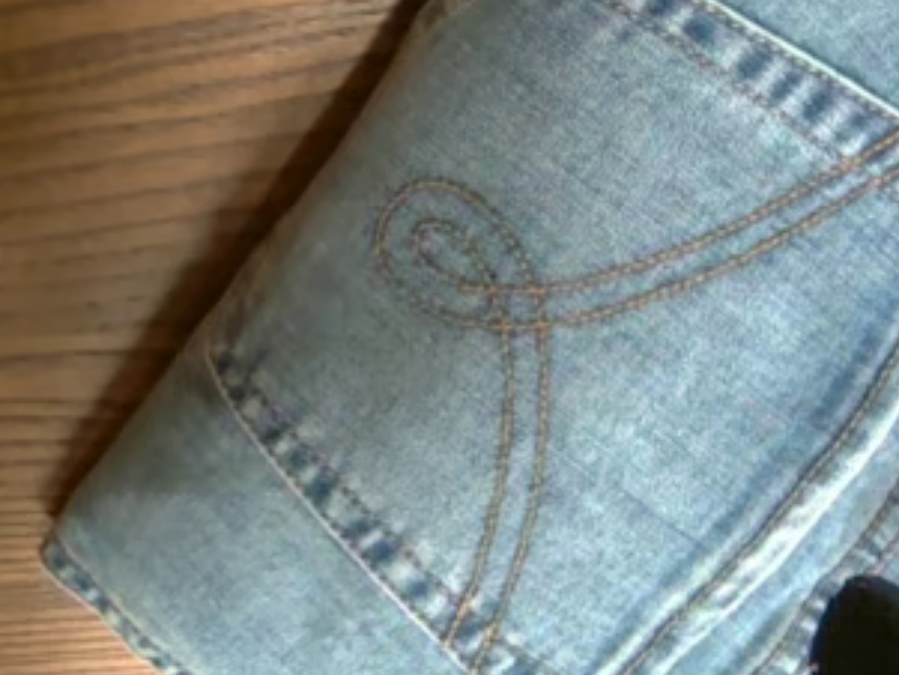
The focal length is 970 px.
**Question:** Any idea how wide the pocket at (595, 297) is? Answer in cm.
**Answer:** 11.9 centimetres

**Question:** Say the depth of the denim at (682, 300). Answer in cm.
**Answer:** 18.1 centimetres

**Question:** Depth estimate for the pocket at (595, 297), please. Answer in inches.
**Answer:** 7.1 inches

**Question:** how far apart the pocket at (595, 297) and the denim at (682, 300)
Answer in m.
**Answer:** 0.016 metres

